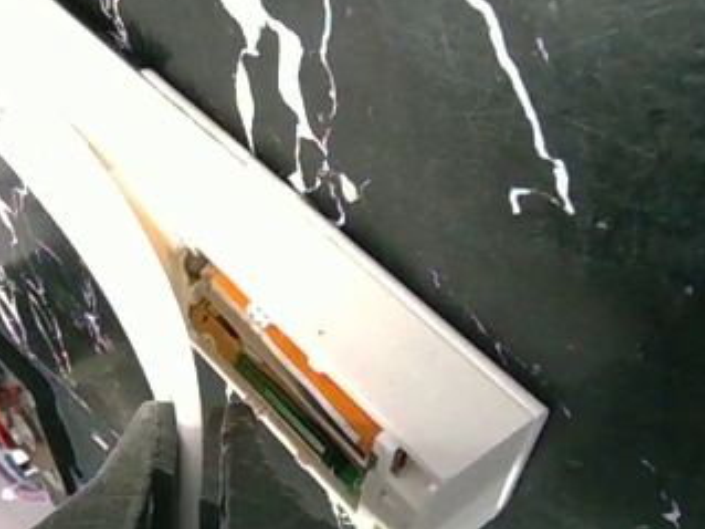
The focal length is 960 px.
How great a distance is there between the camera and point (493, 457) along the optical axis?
0.136m

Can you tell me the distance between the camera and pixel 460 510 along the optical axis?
14.0 centimetres

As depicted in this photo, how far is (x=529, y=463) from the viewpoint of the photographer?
15.0 cm

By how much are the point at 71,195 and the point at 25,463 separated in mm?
360

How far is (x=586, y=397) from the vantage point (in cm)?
13.3

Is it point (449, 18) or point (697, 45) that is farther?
point (449, 18)

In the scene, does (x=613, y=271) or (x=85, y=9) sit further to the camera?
(x=85, y=9)

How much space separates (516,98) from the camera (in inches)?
4.71

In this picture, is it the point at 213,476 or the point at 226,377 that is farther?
the point at 226,377

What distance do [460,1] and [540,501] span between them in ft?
0.254

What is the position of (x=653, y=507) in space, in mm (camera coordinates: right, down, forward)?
(40, 33, 133)

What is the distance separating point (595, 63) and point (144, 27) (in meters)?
0.101

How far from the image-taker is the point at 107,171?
171mm

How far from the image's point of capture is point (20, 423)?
42.3 centimetres

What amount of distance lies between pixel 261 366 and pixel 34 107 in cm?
7.3

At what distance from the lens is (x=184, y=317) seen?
152 millimetres

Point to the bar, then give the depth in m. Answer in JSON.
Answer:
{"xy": [374, 326], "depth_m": 0.146}

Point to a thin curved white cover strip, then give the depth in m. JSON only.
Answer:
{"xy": [140, 235], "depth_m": 0.159}

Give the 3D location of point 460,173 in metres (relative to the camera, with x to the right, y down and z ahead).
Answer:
(0.014, -0.012, 0.133)
